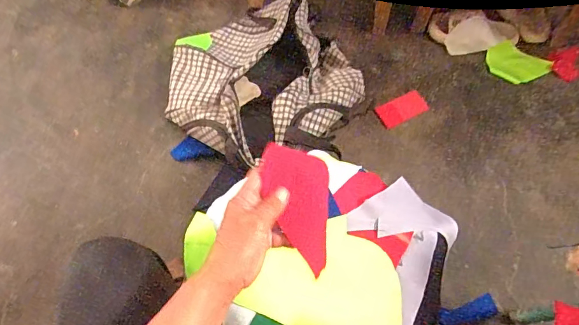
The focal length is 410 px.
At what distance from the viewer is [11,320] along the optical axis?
2.750 ft

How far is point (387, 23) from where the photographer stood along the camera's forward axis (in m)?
1.235

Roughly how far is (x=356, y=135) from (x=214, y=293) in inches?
29.85

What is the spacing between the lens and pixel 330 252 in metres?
0.587

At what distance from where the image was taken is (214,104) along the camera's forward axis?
3.369 ft

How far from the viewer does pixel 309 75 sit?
107.5cm

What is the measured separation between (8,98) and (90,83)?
9.11 inches

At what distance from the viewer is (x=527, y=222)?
38.45 inches

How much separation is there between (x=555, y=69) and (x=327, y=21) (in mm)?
650

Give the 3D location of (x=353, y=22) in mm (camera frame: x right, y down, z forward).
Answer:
(177, -396, 1216)

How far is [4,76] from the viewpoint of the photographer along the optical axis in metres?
1.172

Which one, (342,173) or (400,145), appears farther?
(400,145)

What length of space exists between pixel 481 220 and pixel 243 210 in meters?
0.757

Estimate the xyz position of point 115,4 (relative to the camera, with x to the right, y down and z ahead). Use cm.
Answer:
(-54.9, -49.8, 128.5)

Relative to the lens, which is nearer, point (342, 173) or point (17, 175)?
point (342, 173)

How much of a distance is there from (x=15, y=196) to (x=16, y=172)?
7.0cm

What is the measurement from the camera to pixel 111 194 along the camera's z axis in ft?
3.239

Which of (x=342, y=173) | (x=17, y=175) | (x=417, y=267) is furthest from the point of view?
(x=17, y=175)

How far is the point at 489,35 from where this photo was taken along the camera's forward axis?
1179 millimetres

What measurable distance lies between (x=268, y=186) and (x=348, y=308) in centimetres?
21.7

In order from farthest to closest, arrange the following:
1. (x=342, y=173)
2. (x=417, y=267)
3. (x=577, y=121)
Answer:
(x=577, y=121), (x=342, y=173), (x=417, y=267)

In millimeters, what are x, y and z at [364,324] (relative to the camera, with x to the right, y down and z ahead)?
(98, 214, 547)

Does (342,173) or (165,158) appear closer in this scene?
(342,173)
